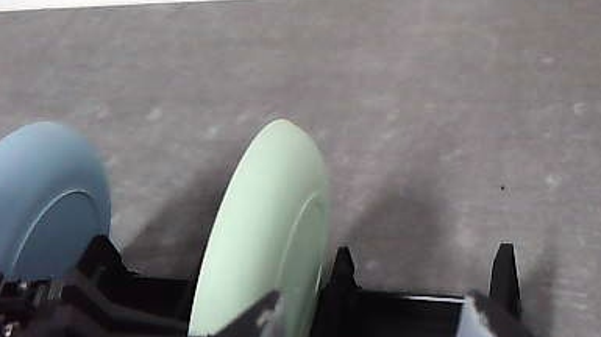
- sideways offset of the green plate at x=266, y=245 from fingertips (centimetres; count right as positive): -5.4
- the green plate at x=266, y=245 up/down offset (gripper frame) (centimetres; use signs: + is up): -8.9
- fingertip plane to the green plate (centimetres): 19.9
